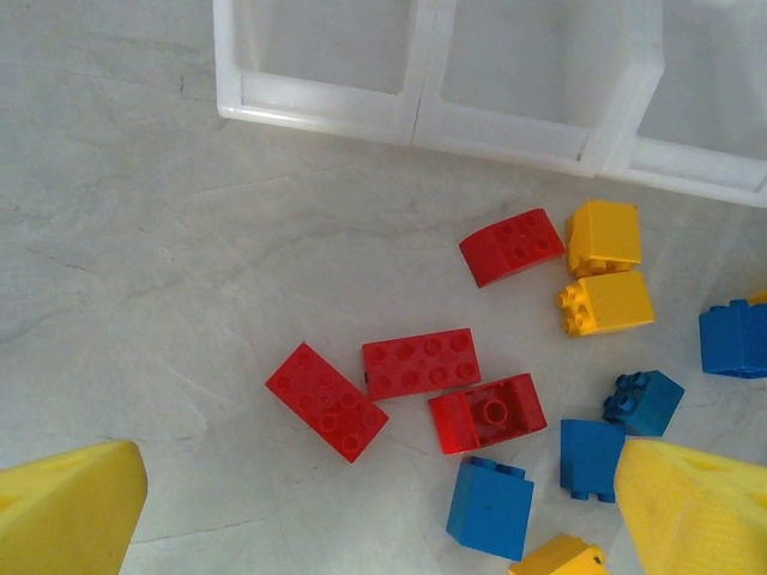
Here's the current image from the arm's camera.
(1) Which way should the camera pan to bring the blue cube at (642, 404) to the middle of the frame: right or left?
Solution: right
(2) A person stands opposite the camera, facing it. Is 'reach left from the blue brick at (488, 515)' the right advice for getting the red lego at (324, 398)?
Solution: no
(3) Looking from the bottom of the picture upward, is the blue brick at (488, 515) seen earlier than the red lego at (324, 398)?
Solution: yes
(4) If a tool sweeps the yellow cube at (603, 230) leftward in the camera image, does the yellow cube at (603, 230) get closer to the red lego at (324, 398)?
Solution: yes
(5) Suppose someone pokes the yellow cube at (603, 230) so it slides right in the picture; does it go away from the centre or toward the centre of the frame?
Solution: away from the centre
